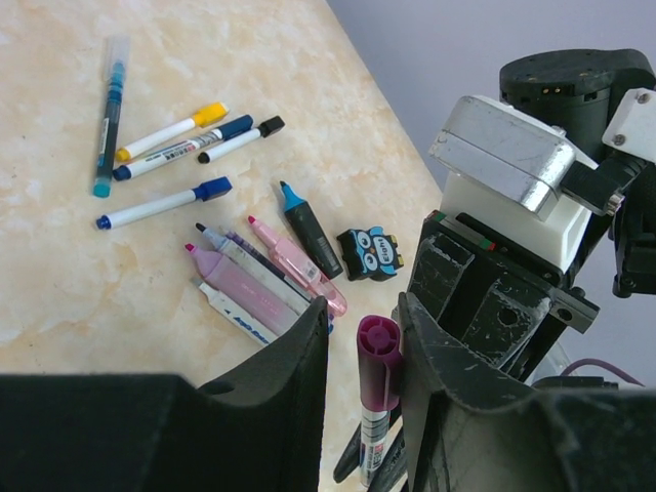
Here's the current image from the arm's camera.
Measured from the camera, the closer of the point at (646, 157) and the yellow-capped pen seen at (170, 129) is the point at (646, 157).
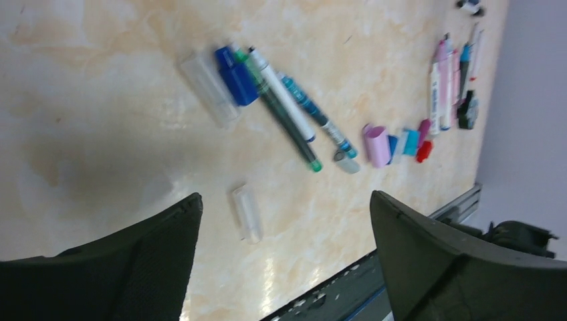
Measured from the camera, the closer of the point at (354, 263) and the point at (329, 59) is the point at (329, 59).
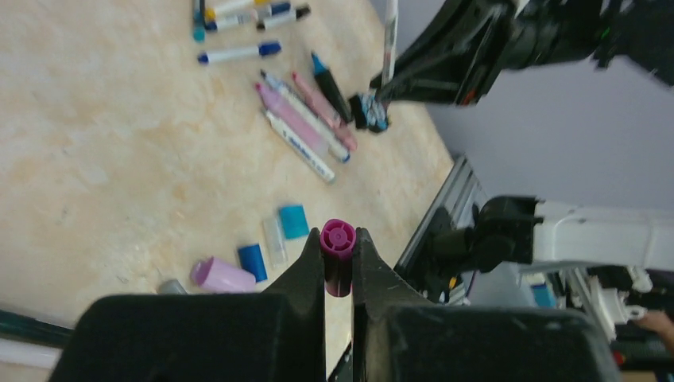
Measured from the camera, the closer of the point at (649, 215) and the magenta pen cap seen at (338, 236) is the magenta pen cap seen at (338, 236).
